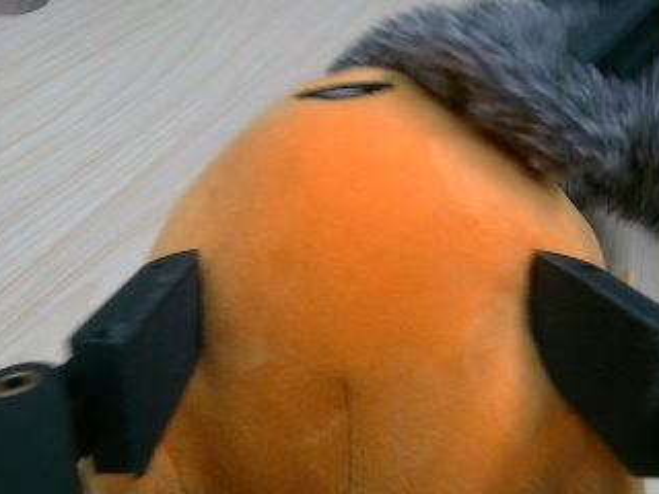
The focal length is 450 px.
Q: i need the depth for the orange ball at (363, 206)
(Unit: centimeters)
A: 9 cm
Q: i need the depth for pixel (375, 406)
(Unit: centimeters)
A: 9 cm
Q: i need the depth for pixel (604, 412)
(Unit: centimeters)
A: 7 cm
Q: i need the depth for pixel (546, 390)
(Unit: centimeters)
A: 9 cm
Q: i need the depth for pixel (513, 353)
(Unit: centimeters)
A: 9 cm
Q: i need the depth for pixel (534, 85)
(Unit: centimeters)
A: 11 cm
